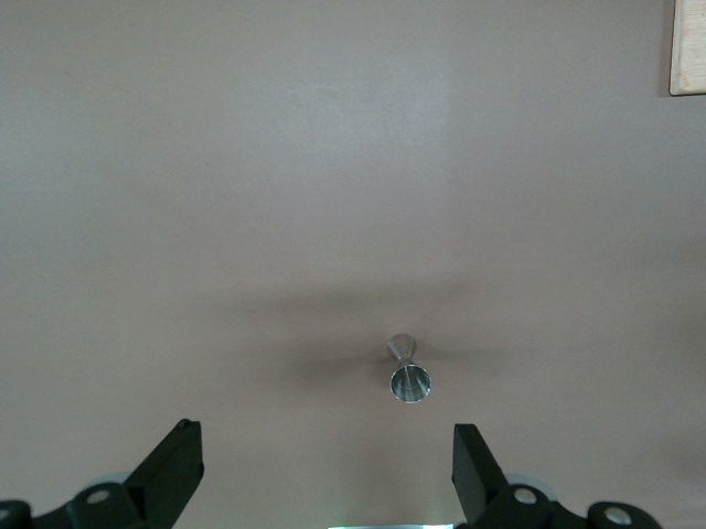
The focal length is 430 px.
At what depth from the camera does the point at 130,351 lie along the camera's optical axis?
0.606 meters

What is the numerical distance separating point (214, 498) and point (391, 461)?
0.279 m

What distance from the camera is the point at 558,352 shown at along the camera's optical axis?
606 mm

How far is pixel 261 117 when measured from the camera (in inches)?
21.38

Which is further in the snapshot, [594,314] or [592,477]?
[592,477]

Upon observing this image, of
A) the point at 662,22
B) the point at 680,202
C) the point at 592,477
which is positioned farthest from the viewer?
the point at 592,477

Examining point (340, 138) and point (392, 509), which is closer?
point (340, 138)

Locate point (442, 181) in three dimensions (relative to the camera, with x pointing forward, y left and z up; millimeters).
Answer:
(559, -113, 115)

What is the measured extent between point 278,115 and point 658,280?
1.833ft

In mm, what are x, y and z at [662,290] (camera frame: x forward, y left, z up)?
(588, -424, -29)

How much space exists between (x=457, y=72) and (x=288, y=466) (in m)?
0.602

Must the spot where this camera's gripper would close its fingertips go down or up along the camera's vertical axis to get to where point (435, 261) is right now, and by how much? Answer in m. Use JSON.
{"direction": "up", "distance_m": 0.072}

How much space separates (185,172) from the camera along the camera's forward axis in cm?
55.7

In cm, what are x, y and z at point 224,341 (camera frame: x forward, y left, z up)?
(60.3, 18.7, -10.2)

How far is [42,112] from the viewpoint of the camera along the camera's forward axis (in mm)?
542

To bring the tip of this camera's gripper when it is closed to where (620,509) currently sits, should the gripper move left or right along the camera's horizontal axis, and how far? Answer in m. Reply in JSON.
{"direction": "right", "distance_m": 0.069}

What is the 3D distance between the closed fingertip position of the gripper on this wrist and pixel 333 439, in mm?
507

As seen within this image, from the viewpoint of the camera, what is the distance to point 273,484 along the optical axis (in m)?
0.649

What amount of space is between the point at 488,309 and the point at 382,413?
0.216m

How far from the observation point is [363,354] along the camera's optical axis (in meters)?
0.607

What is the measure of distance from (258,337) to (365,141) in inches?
12.01

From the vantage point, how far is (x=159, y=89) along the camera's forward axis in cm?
53.6

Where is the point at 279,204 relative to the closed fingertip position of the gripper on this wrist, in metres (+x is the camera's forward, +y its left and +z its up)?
(0.401, 0.091, 0.148)

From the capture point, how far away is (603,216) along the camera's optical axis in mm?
568

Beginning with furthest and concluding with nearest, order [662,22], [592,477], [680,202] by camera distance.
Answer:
1. [592,477]
2. [680,202]
3. [662,22]

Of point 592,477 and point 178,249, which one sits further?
point 592,477

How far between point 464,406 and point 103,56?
2.204ft
